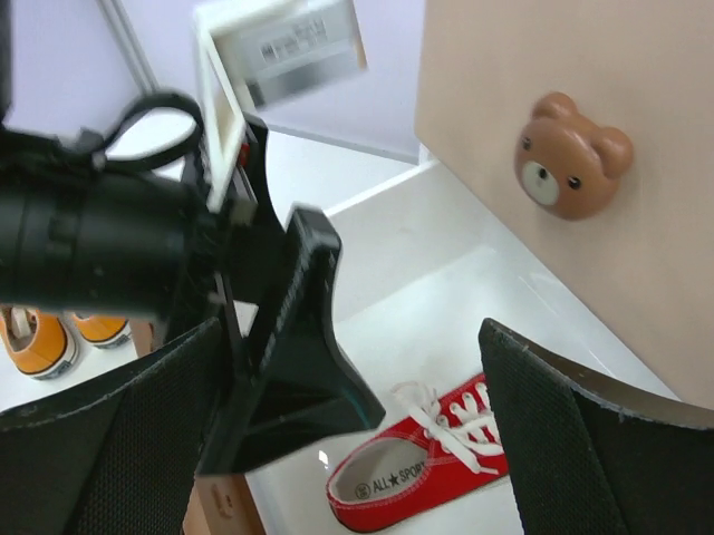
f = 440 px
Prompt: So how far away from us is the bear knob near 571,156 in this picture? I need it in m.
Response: Roughly 0.189 m.

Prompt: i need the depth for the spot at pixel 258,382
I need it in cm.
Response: Roughly 14.2 cm.

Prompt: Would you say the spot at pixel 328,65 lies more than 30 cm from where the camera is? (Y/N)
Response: N.

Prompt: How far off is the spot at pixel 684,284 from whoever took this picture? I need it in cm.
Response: Roughly 19.7 cm.

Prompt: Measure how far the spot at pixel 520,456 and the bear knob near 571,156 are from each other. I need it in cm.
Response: Roughly 13.5 cm.

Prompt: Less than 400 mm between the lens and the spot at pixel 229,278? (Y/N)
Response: Y.

